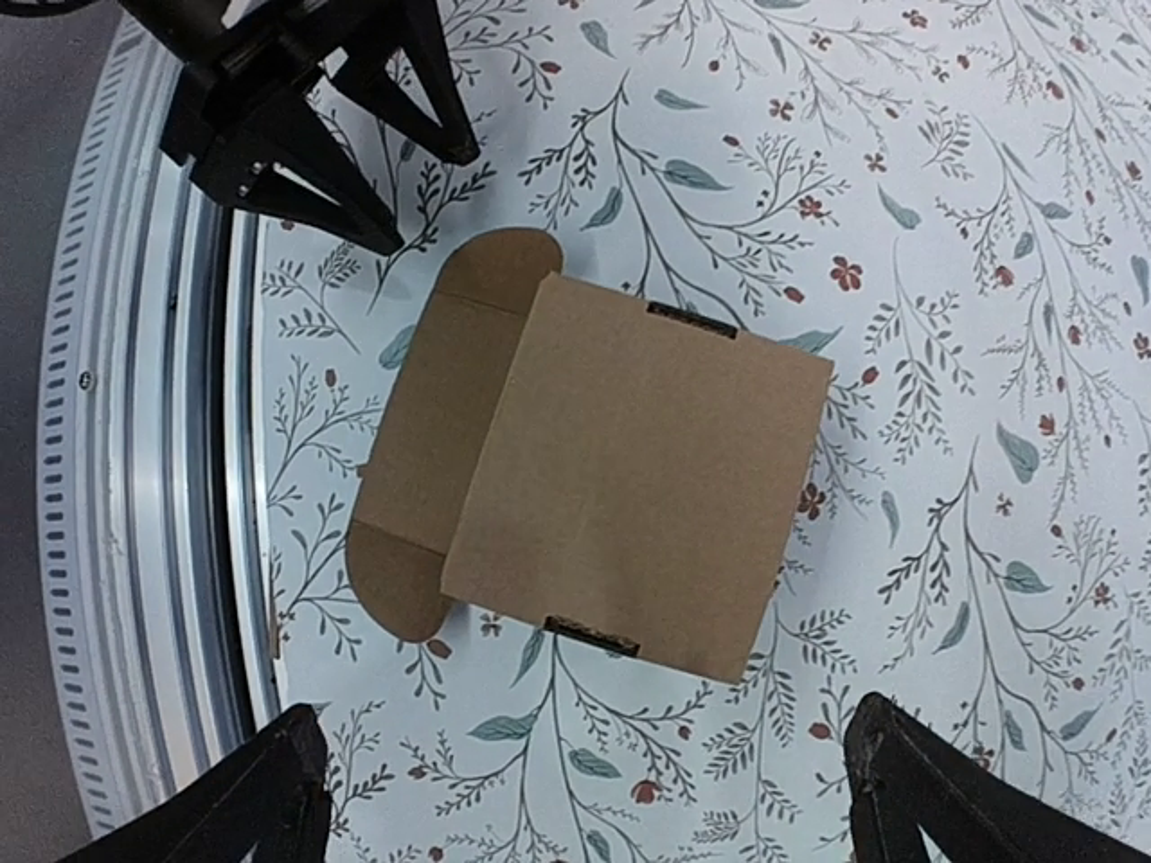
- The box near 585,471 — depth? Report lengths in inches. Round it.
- 7 inches.
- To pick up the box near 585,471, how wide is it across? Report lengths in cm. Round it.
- 11 centimetres.
